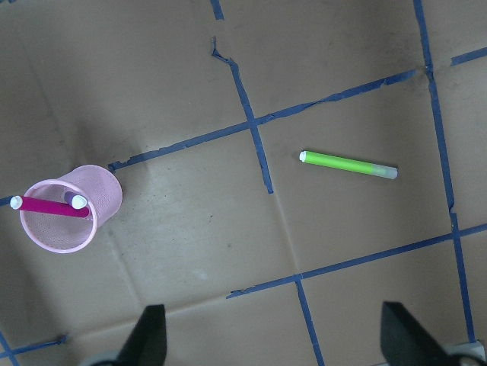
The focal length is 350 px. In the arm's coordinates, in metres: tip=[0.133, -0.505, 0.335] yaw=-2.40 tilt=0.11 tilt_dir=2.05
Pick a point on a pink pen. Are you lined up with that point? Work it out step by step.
Pink pen: at (49, 208)
Where the gripper would land: (261, 176)
Gap right in the picture ≈ -0.249 m
Gap up in the picture ≈ -0.017 m
Picture right, in the arm's axes = (cos(yaw), sin(yaw)) = (cos(-2.40), sin(-2.40)) = (-0.737, -0.675)
Picture up, in the arm's axes = (-sin(yaw), cos(yaw)) = (0.675, -0.737)
Move = gap right × picture right + gap up × picture up = -0.249 × (-0.737, -0.675) + (-0.017) × (0.675, -0.737) = (0.172, 0.181) m
Goal = tip + move = (0.133, -0.505) + (0.172, 0.181) = (0.305, -0.324) m
Distance to move = √(0.172² + 0.181²) = 0.250 m
Lined up (within 0.02 m)? 0.250 ≥ 0.02, so no
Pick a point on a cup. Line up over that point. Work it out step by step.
Cup: at (65, 224)
Where the gripper would land: (261, 176)
Gap right in the picture ≈ -0.258 m
Gap up in the picture ≈ -0.051 m
Picture right, in the arm's axes = (cos(yaw), sin(yaw)) = (cos(-2.40), sin(-2.40)) = (-0.737, -0.675)
Picture up, in the arm's axes = (-sin(yaw), cos(yaw)) = (0.675, -0.737)
Move = gap right × picture right + gap up × picture up = -0.258 × (-0.737, -0.675) + (-0.051) × (0.675, -0.737) = (0.156, 0.212) m
Goal = tip + move = (0.133, -0.505) + (0.156, 0.212) = (0.289, -0.293) m
Distance to move = √(0.156² + 0.212²) = 0.263 m
Lined up before the move (within 0.02 m)? 0.263 ≥ 0.02, so no
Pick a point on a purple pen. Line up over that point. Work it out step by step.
Purple pen: at (77, 200)
Where the gripper would land: (261, 176)
Gap right in the picture ≈ -0.202 m
Gap up in the picture ≈ -0.002 m
Picture right, in the arm's axes = (cos(yaw), sin(yaw)) = (cos(-2.40), sin(-2.40)) = (-0.737, -0.675)
Picture up, in the arm's axes = (-sin(yaw), cos(yaw)) = (0.675, -0.737)
Move = gap right × picture right + gap up × picture up = -0.202 × (-0.737, -0.675) + (-0.002) × (0.675, -0.737) = (0.148, 0.138) m
Goal = tip + move = (0.133, -0.505) + (0.148, 0.138) = (0.281, -0.367) m
Distance to move = √(0.148² + 0.138²) = 0.202 m
Lined up before the move (within 0.02 m)? 0.202 ≥ 0.02, so no
